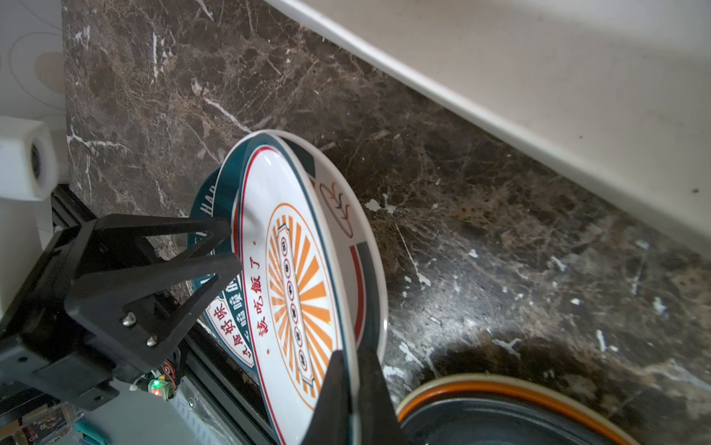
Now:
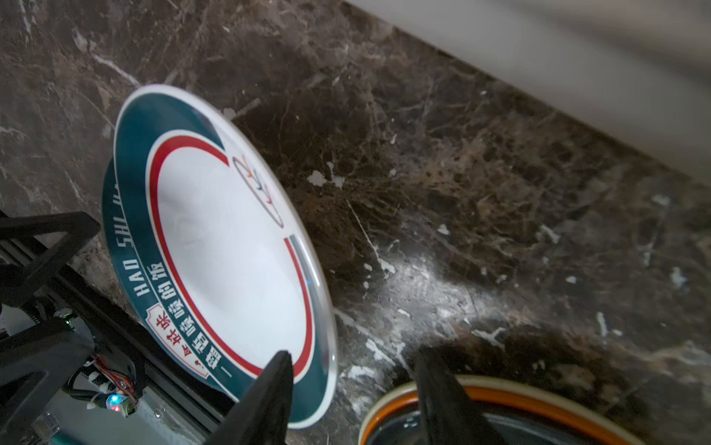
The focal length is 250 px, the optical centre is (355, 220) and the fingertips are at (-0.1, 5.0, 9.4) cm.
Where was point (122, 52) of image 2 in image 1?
[229, 98]
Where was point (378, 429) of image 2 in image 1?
[410, 416]
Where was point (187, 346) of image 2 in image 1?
[239, 336]
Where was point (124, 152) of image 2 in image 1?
[226, 172]
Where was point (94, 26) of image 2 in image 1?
[211, 79]
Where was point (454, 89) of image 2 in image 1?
[487, 151]
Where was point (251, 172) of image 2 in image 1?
[335, 195]
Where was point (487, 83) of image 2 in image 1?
[511, 150]
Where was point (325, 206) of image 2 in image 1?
[377, 227]
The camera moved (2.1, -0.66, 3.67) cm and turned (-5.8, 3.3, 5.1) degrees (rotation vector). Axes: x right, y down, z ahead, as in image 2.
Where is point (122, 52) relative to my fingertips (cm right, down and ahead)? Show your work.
Same point in image 1: (229, 98)
Lens distortion: small
Corrected for the turn = (229, 98) rotated by (5.8, -3.3, -5.1) degrees = (190, 74)
Disparity in x = 190 - 122 = 68 px
Pixels from centre = 190 - 355 = -165 px
Depth = (focal length · move right - pixels from centre · move ahead) / disparity = (250 · 2.1 - (-165) · 3.67) / 68 = (525 - (-605.55)) / 68 = 1130.55 / 68 = 16.6 cm
Right of the camera ≈ -15.6 cm
Down from the camera ≈ -10.5 cm
From the fingertips = (right, down, depth) - fingertips = (-15.6, -10.5, 16.6) - (-0.1, 5.0, 9.4) = (-15.5, -15.5, 7.2) cm
Would closing now pinch that exact spot? no
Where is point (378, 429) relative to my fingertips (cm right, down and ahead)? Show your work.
Same point in image 1: (410, 416)
Lens distortion: small
Corrected for the turn = (410, 416) rotated by (5.8, -3.3, -5.1) degrees = (407, 372)
Disparity in y = 372 - 429 = -57 px
Pixels from centre = 372 - 220 = 152 px
Depth = (focal length · move down - pixels from centre · move ahead) / disparity = (250 · (-0.66) - 152 · 3.67) / (-57) = (-165 - 557.84) / (-57) = -722.84 / (-57) = 12.7 cm
Right of the camera ≈ 1.2 cm
Down from the camera ≈ 10.0 cm
From the fingertips = (right, down, depth) - fingertips = (1.2, 10.0, 12.7) - (-0.1, 5.0, 9.4) = (1.3, 5.0, 3.3) cm
Would closing now pinch that exact spot? no
